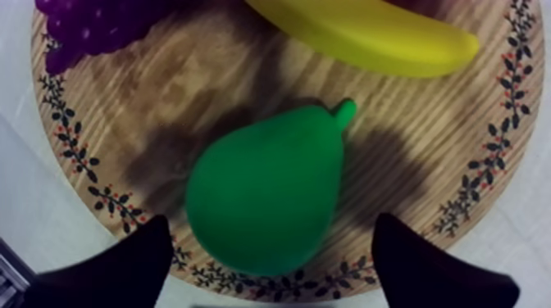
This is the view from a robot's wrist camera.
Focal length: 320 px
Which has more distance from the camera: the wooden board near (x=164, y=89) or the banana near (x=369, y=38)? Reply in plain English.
That's the wooden board.
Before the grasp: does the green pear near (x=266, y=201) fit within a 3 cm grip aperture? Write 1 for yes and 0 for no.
0
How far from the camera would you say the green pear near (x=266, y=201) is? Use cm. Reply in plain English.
Maybe 11.7 cm.
